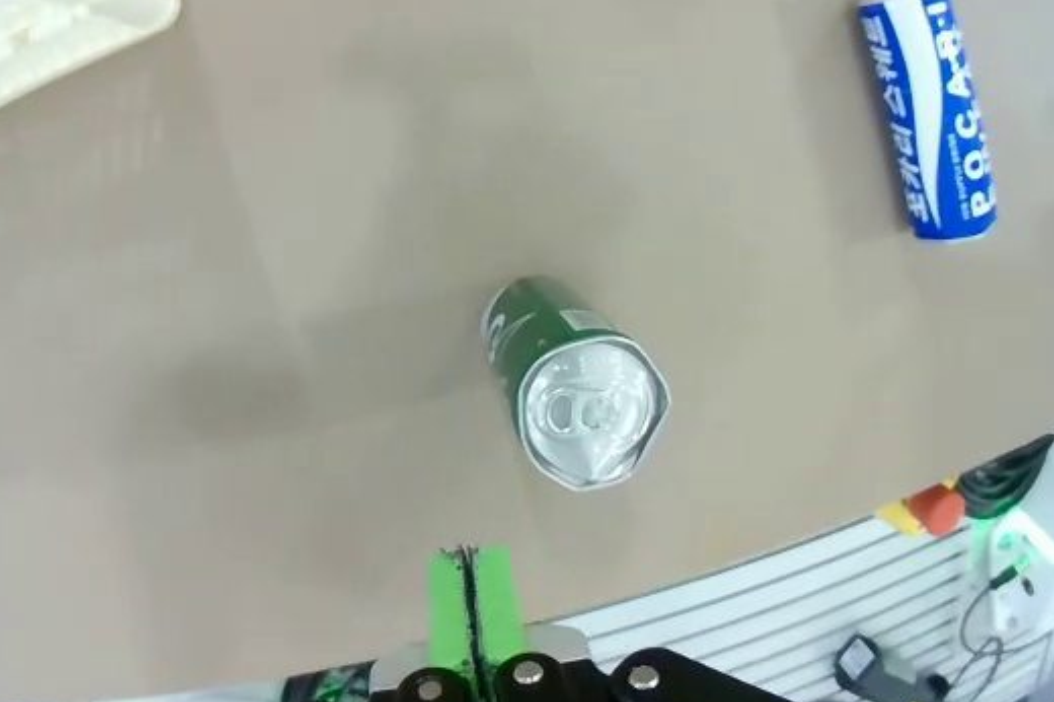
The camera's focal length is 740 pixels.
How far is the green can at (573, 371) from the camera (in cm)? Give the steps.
True size ~ 4.8 cm
Edge pixels: (519, 442), (609, 325)
Size in the image = sqrt((609 - 519)**2 + (442 - 325)**2) = 148 px
Distance = focal length * true size / size in the image = 740 * 4.8 / 148 = 24.0 cm
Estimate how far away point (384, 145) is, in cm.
32.5
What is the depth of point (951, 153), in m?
0.307
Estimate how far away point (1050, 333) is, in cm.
41.1
